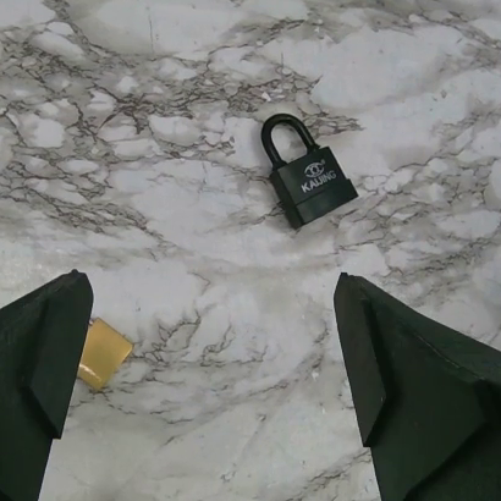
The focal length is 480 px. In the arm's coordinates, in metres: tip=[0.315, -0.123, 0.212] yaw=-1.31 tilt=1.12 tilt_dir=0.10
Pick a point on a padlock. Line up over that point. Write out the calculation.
Padlock: pixel (312, 186)
Going straight down, the gripper lands at: (133, 313)
Offset right in the image ~ 0.125 m
Offset up in the image ~ 0.095 m
Image right, in the arm's axes = (cos(yaw), sin(yaw)) = (cos(-1.31), sin(-1.31)) = (0.258, -0.966)
Image up, in the arm's axes = (-sin(yaw), cos(yaw)) = (0.966, 0.258)
Move = offset right * image right + offset up * image up = 0.125 * (0.258, -0.966) + 0.095 * (0.966, 0.258) = (0.124, -0.096) m
New position = tip + move = (0.315, -0.123) + (0.124, -0.096) = (0.439, -0.219) m
Distance to move = sqrt(0.124**2 + (-0.096)**2) = 0.157 m
Lined up before moving (within 0.02 m)? 0.157 >= 0.02, so no
